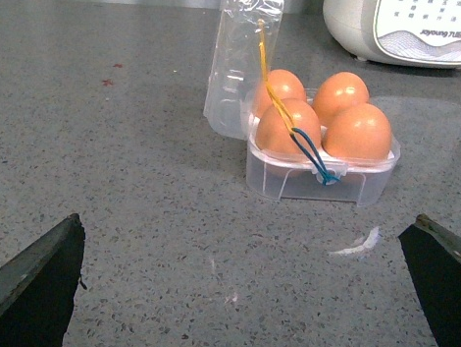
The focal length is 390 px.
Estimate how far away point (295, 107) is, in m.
0.249
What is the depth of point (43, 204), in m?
0.247
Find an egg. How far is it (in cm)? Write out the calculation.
Position in the image: (358, 133)
Edge pixels: (326, 128), (391, 133)
Size in pixels = √((391 − 326)² + (133 − 128)²) = 65 px
Physical size ≈ 4.0 cm
Depth = focal length × physical size / size in pixels = 390 × 4.0 / 65 = 24.0 cm
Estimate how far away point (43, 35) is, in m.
0.529
